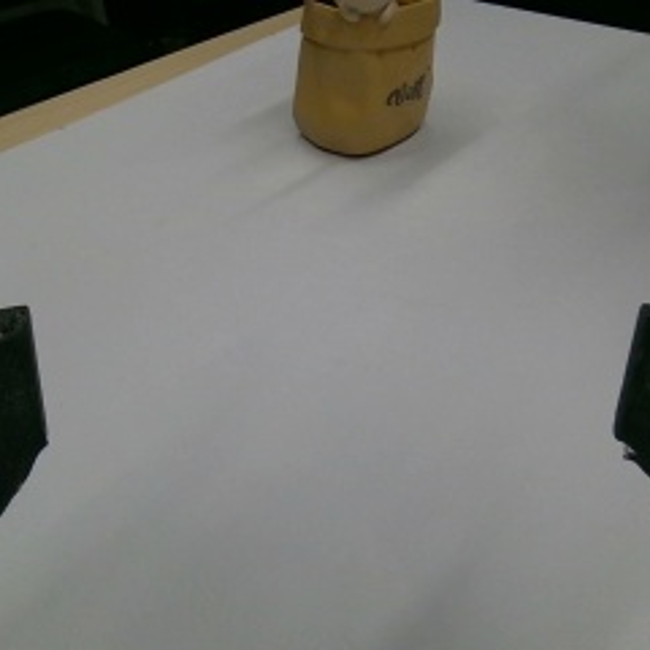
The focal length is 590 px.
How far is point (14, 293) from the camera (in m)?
0.262
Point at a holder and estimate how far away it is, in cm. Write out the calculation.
Location: (364, 82)
Edge pixels: (299, 68), (431, 82)
Size in pixels = sqrt((431 - 299)^2 + (82 - 68)^2) = 133 px
Real size ≈ 7.5 cm
Distance = focal length * real size / size in pixels = 590 * 7.5 / 133 = 33.3 cm
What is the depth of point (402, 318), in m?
0.242
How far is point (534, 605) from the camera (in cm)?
15.7
